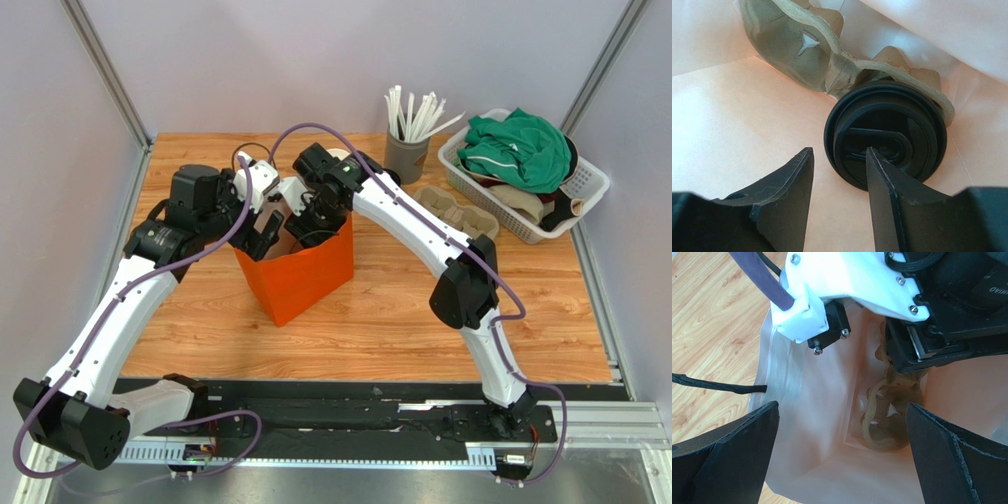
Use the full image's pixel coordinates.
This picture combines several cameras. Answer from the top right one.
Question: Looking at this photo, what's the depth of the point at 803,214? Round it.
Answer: Around 4 inches.

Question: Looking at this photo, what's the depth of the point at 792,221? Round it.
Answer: Around 4 inches.

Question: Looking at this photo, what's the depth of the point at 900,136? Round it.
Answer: Around 7 inches.

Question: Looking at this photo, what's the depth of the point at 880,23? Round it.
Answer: Around 9 inches.

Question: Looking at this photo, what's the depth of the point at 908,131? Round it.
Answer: Around 7 inches.

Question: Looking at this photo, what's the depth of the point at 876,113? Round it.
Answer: Around 7 inches.

